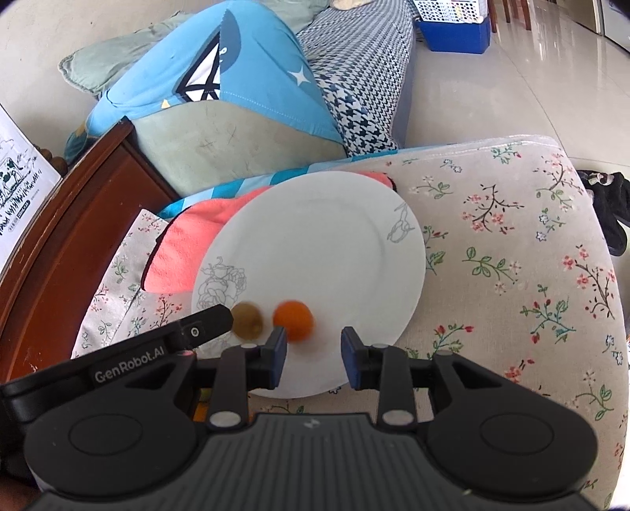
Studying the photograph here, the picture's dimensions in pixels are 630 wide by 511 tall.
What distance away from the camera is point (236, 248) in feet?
0.915

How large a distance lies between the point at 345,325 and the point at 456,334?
0.250 ft

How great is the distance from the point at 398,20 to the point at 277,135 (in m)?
1.010

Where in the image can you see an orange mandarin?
[293,319]

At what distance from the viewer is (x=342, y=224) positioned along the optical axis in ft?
0.817

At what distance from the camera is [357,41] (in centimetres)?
54.9

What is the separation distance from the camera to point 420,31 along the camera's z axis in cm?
121.1

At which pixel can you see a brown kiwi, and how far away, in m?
(247,321), 0.216 m

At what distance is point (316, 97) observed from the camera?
30.4 centimetres

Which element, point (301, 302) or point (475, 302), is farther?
point (301, 302)

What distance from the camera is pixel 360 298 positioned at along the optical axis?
20.5 cm

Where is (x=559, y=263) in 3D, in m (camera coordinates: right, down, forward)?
(0.182, -0.001, 0.157)

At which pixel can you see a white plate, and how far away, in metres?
(323,235), 0.253 metres

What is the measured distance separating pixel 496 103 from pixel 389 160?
889 millimetres

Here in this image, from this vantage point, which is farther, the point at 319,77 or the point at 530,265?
the point at 319,77

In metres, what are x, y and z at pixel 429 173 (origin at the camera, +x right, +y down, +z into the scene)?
(0.116, -0.088, 0.260)

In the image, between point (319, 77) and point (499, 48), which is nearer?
point (319, 77)

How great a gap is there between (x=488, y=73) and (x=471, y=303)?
52.06 inches

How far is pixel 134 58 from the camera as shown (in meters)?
0.512

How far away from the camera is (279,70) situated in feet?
0.873
